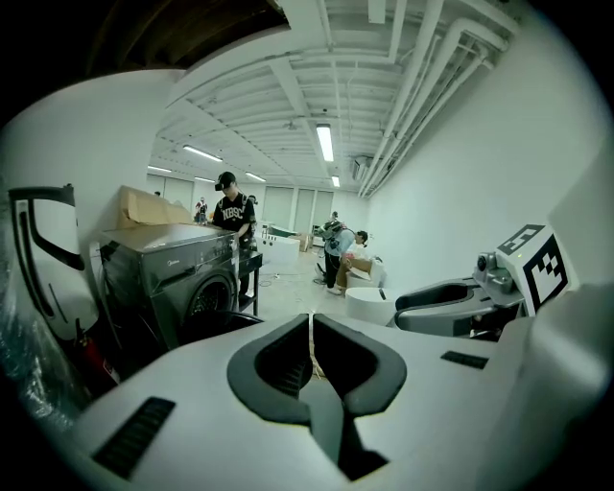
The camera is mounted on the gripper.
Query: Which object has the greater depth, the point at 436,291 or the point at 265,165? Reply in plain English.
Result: Of the two, the point at 436,291 and the point at 265,165, the farther is the point at 265,165.
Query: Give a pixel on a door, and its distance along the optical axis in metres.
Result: 216,322, 0.37 m
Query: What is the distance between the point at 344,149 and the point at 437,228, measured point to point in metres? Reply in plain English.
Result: The point at 344,149 and the point at 437,228 are 2.53 m apart.
